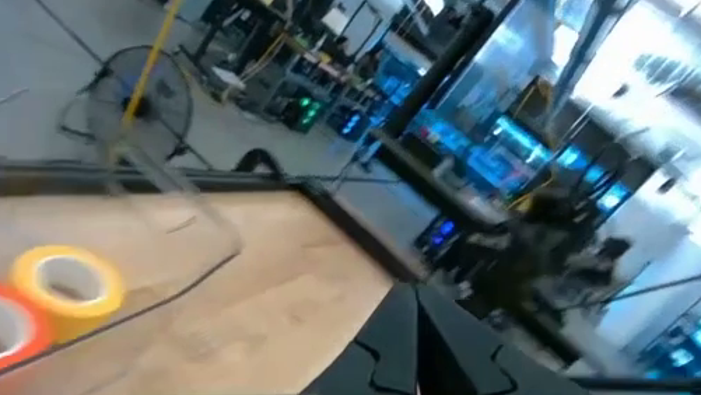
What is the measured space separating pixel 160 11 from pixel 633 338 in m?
5.938

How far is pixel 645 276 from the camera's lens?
432.0 centimetres

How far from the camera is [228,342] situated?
0.372 metres

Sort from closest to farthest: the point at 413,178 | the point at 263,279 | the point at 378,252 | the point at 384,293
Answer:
the point at 263,279
the point at 384,293
the point at 378,252
the point at 413,178

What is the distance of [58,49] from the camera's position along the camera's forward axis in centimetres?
296.8

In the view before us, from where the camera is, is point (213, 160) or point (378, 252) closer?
point (378, 252)

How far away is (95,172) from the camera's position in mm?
429

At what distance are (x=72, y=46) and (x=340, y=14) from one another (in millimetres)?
2378

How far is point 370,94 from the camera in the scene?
15.647ft

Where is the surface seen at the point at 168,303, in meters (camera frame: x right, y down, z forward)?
(-0.146, 0.085, 0.366)

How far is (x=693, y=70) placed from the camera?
3.758 m

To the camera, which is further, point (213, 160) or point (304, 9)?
point (304, 9)

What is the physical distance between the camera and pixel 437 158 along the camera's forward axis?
114.8cm

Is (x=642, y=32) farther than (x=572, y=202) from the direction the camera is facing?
Yes

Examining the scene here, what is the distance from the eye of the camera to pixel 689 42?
12.028 feet

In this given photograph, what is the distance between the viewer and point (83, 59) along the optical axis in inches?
121.43

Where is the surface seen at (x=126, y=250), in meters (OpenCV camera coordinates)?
(-0.189, 0.045, 0.387)

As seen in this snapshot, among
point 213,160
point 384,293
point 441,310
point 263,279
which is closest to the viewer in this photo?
point 441,310

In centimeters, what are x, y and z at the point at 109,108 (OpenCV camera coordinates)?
(-114.8, -42.2, 222.6)

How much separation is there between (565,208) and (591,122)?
14.433 feet

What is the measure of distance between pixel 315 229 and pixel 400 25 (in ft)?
13.975

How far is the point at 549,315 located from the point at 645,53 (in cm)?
394.1

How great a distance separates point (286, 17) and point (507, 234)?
4.289 metres
